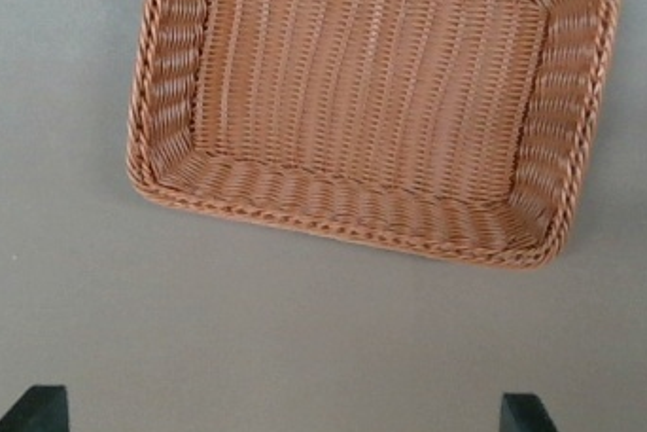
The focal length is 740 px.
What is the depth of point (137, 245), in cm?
63.5
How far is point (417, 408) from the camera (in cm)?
65.4
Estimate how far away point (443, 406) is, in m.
0.653
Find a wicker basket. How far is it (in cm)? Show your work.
Pixel: (366, 72)
Endpoints: (142, 31), (595, 118)
Size in pixels = √((595 − 142)² + (118 − 31)²) = 461 px
True size ≈ 34.4 cm
Depth = focal length × true size ÷ size in pixels = 740 × 34.4 ÷ 461 = 55.2 cm
